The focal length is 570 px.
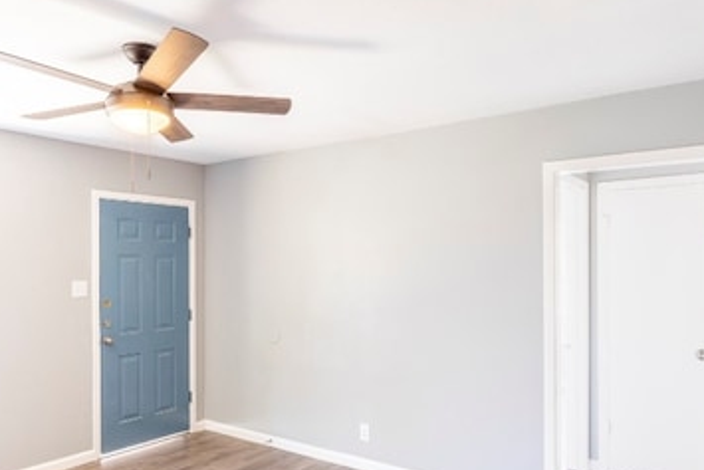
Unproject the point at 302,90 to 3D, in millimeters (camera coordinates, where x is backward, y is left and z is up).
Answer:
(-3122, 285, 763)

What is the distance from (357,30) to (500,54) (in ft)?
2.37

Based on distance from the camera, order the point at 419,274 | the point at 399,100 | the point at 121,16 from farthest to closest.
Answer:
the point at 419,274
the point at 399,100
the point at 121,16

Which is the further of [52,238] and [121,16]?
[52,238]

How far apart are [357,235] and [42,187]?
7.54ft

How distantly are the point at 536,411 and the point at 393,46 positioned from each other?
2.26 metres

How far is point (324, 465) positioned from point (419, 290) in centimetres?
153

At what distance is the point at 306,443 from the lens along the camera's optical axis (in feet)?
14.4

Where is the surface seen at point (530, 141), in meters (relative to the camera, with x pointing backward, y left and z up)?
(-3.61, -1.04, 0.54)

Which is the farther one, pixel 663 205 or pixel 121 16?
pixel 663 205

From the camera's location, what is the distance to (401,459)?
3.93 m

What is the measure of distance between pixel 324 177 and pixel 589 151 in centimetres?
186

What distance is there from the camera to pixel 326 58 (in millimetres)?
2685

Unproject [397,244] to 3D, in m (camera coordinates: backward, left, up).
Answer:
(-4.06, -0.30, -0.09)

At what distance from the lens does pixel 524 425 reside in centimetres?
349

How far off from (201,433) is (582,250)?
3476 millimetres

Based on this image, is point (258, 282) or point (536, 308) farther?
point (258, 282)

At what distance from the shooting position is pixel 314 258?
4.49 m

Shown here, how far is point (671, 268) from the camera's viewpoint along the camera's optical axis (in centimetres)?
413

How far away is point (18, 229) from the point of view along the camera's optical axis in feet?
12.2

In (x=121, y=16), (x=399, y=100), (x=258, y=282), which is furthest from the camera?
(x=258, y=282)

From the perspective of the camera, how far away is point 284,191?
469 cm

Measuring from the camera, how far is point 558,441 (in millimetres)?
3444
